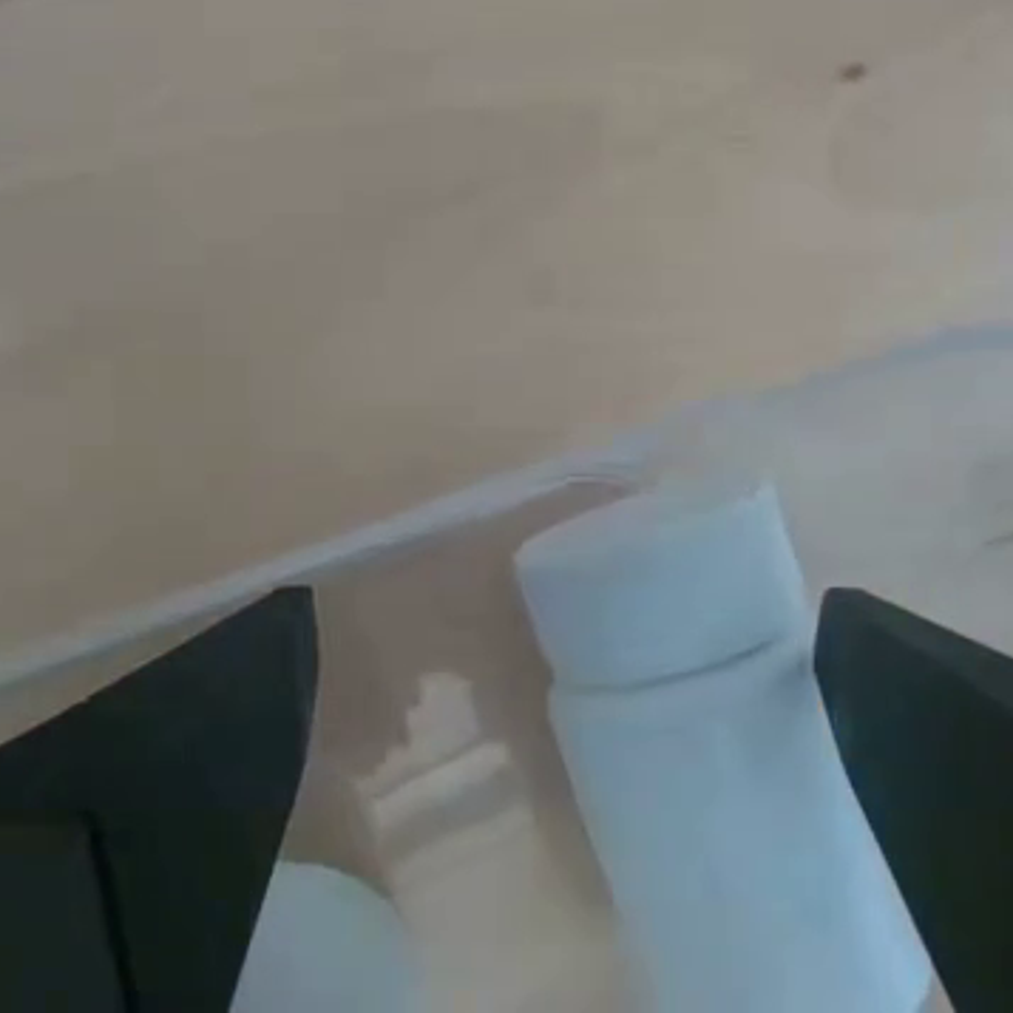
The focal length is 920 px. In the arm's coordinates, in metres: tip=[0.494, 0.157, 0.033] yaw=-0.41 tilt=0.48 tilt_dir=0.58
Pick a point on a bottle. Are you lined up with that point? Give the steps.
Bottle: pixel (764, 917)
Where the gripper would land: (468, 615)
Offset right in the image ≈ 0.030 m
Offset up in the image ≈ -0.037 m
Image right, in the arm's axes = (cos(yaw), sin(yaw)) = (cos(-0.41), sin(-0.41)) = (0.917, -0.399)
Image up, in the arm's axes = (-sin(yaw), cos(yaw)) = (0.399, 0.917)
Move = offset right × image right + offset up × image up = 0.030 × (0.917, -0.399) + (-0.037) × (0.399, 0.917) = (0.013, -0.046) m
New position = tip + move = (0.494, 0.157) + (0.013, -0.046) = (0.507, 0.111) m
Distance to move = √(0.013² + (-0.046)²) = 0.048 m
Lined up (within 0.02 m)? 0.048 ≥ 0.02, so no
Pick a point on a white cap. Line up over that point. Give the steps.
White cap: pixel (662, 583)
Where the gripper would land: (468, 615)
Offset right in the image ≈ 0.015 m
Offset up in the image ≈ 0.008 m
Image right, in the arm's axes = (cos(yaw), sin(yaw)) = (cos(-0.41), sin(-0.41)) = (0.917, -0.399)
Image up, in the arm's axes = (-sin(yaw), cos(yaw)) = (0.399, 0.917)
Move = offset right × image right + offset up × image up = 0.015 × (0.917, -0.399) + 0.008 × (0.399, 0.917) = (0.017, 0.001) m
New position = tip + move = (0.494, 0.157) + (0.017, 0.001) = (0.511, 0.158) m
Distance to move = √(0.017² + 0.001²) = 0.017 m
Already lined up (within 0.02 m)? 0.017 < 0.02, so yes
